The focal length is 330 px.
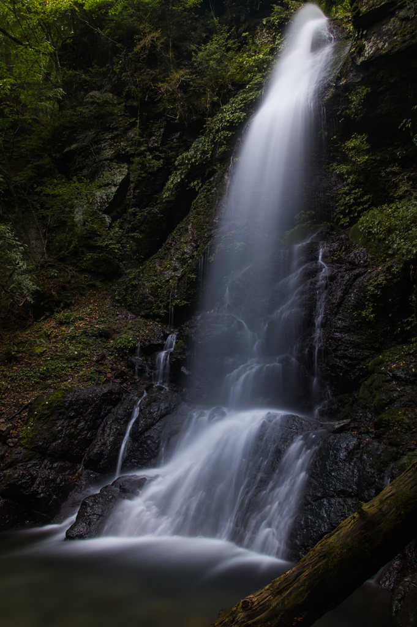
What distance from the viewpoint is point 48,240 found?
1284cm

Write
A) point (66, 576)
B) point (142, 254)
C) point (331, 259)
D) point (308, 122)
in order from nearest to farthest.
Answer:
point (66, 576)
point (331, 259)
point (308, 122)
point (142, 254)

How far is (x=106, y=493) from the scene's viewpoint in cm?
555

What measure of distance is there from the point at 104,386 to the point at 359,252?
22.2 feet

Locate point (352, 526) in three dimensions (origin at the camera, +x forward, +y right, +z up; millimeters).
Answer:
(2062, 897, -1326)

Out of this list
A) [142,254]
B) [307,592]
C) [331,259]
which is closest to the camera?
[307,592]

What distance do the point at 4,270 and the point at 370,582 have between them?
32.5ft

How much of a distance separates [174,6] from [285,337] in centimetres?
1592

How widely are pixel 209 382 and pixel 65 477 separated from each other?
3674mm

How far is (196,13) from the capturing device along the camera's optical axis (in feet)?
52.4

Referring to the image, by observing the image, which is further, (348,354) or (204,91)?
(204,91)

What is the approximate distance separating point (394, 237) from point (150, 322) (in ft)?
22.7

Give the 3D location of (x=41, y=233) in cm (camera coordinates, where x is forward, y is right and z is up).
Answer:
(1273, -640, 307)

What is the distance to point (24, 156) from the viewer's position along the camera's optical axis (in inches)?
532

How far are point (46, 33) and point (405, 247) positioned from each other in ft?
61.8

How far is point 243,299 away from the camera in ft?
30.8

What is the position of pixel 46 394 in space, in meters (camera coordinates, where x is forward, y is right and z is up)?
(7.26, -3.56, -1.78)

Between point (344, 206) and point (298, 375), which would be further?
point (344, 206)

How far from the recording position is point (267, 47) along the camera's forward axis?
1303 centimetres

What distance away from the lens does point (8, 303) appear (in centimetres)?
931

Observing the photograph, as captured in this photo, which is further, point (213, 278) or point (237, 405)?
point (213, 278)

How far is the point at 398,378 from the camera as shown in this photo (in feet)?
17.9

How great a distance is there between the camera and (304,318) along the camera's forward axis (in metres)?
7.73
